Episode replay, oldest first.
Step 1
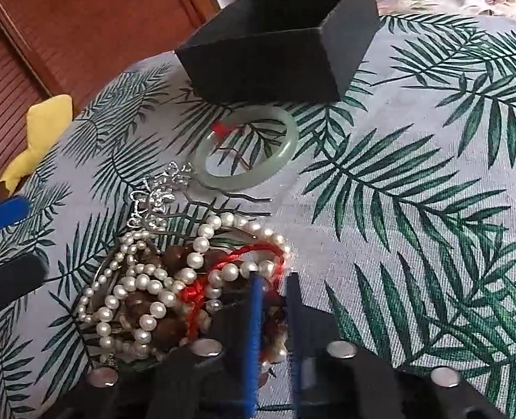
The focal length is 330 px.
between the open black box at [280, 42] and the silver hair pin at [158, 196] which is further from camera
As for the open black box at [280, 42] and the silver hair pin at [158, 196], the farther away is the silver hair pin.
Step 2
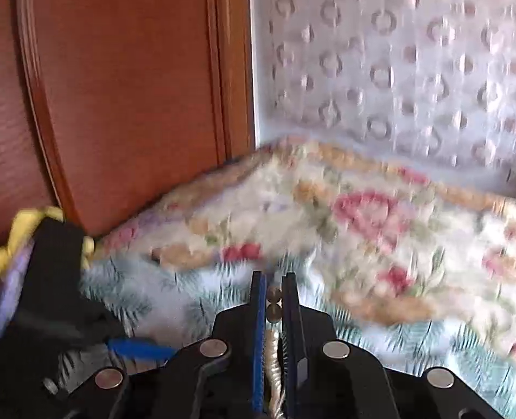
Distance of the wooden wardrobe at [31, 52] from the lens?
Relative to the camera, the wooden wardrobe at [31, 52] sits at a depth of 62.9 centimeters.
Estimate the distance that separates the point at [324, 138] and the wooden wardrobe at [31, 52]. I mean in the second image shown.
The distance separating the point at [324, 138] and the wooden wardrobe at [31, 52] is roughly 182.7 centimeters.
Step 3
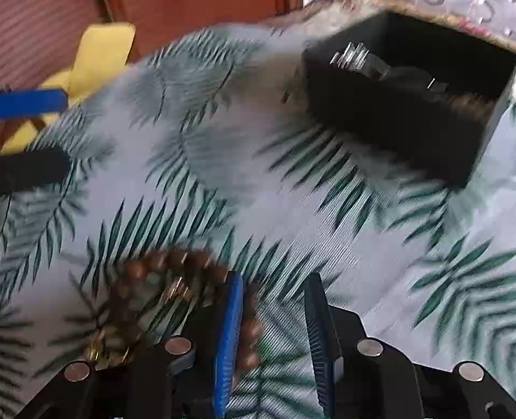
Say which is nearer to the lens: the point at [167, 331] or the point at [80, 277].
Comparing how far the point at [167, 331] and the point at [80, 277] are from the camera, the nearer is the point at [167, 331].
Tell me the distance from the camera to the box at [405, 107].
The distance from the camera to the box at [405, 107] comes out to 17.0 centimeters.
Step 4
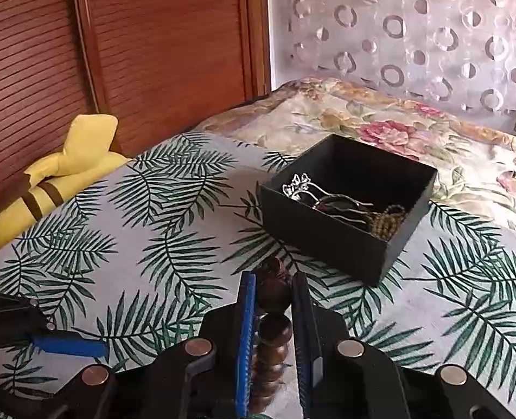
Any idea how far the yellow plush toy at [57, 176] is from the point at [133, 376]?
The distance from the yellow plush toy at [57, 176] to the point at [133, 376] is 68.4 centimeters.
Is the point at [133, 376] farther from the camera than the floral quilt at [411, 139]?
Nope.
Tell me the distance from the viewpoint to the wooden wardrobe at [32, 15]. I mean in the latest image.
Along the camera's viewing axis, the wooden wardrobe at [32, 15] is 60.7 centimeters out.
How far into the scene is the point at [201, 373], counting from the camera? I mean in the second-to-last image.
The point at [201, 373] lies at roughly 7.5 centimeters from the camera.
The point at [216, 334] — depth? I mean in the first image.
The distance between the lens and the point at [216, 334] is 9.0 centimeters.
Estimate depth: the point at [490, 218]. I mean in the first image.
Looking through the camera, the point at [490, 218] is about 12.3 centimeters away.
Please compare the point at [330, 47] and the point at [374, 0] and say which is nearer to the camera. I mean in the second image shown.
Of the point at [330, 47] and the point at [374, 0], the shallower in depth is the point at [374, 0].
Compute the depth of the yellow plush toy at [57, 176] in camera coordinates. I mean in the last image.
From the lens, the yellow plush toy at [57, 176] is about 62.0 centimeters away.
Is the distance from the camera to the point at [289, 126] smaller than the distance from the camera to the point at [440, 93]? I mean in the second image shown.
Nope.
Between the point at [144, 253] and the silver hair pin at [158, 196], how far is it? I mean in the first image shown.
The estimated distance from the point at [144, 253] to the silver hair pin at [158, 196] is 5.4 centimeters.
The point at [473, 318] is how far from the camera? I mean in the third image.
Looking through the camera, the point at [473, 318] is about 13.1 centimeters away.
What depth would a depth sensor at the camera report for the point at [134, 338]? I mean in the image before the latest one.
The distance from the camera to the point at [134, 338] is 15.7 centimeters.
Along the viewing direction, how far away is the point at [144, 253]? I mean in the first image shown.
The point at [144, 253] is at a depth of 18.0 centimeters.
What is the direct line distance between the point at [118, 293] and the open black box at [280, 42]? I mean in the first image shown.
The estimated distance from the open black box at [280, 42] to the point at [118, 293] is 17.1 centimeters.
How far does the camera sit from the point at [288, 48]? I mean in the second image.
The depth at the point at [288, 48] is 196.9 centimeters.
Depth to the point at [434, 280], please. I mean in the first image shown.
From where the picture was taken, the point at [434, 280] is about 12.1 centimeters away.
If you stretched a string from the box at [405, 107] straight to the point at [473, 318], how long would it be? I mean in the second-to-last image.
Measured in 3D, the distance from the box at [405, 107] to the point at [473, 318] is 12.0 centimeters.
